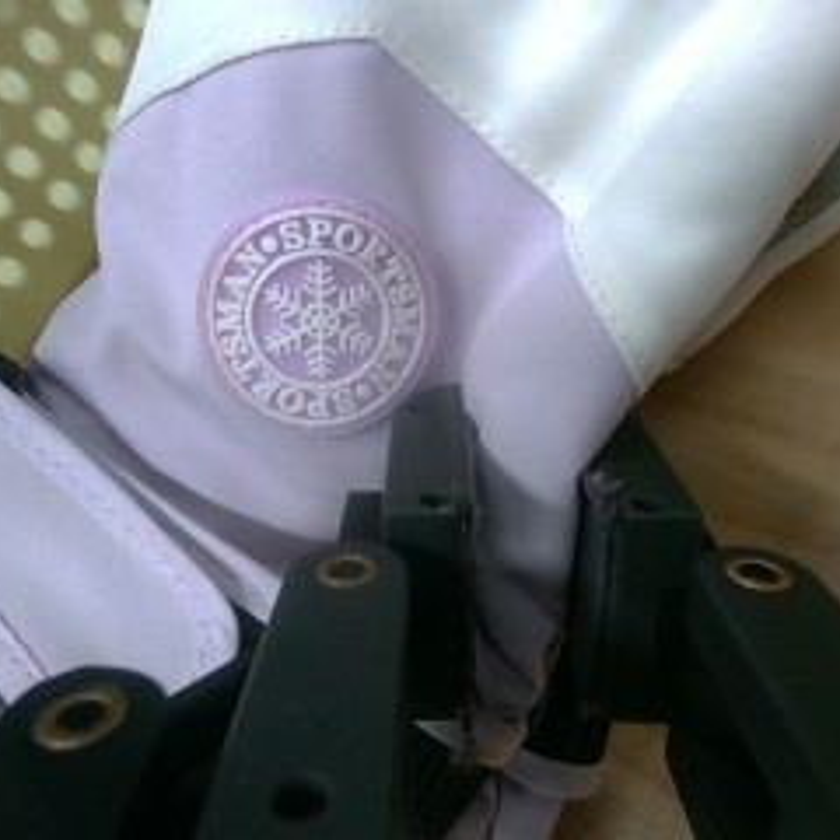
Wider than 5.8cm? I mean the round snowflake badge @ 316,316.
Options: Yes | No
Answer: No
